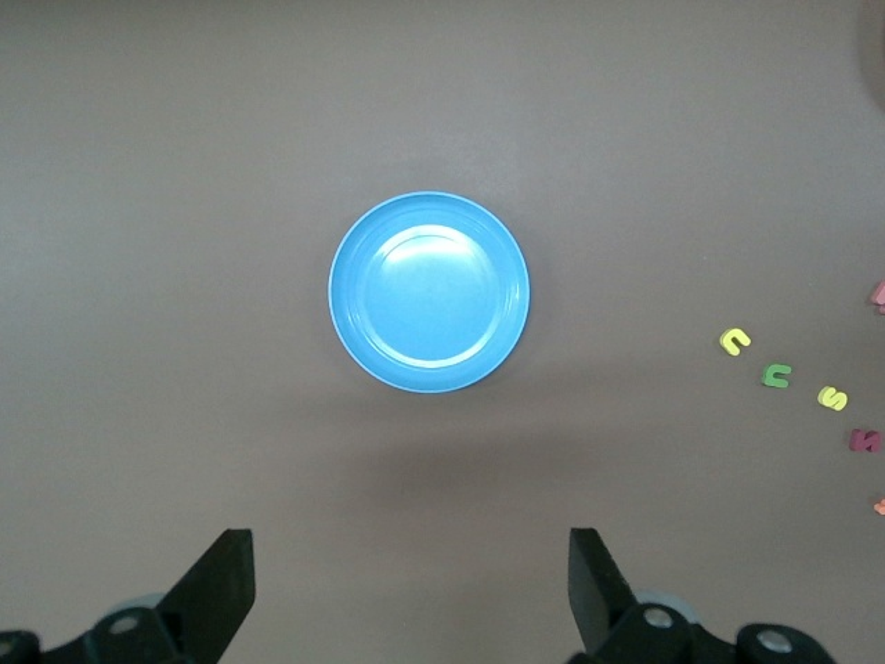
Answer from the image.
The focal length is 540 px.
the blue plate at (429, 280) est. width	19.6 centimetres
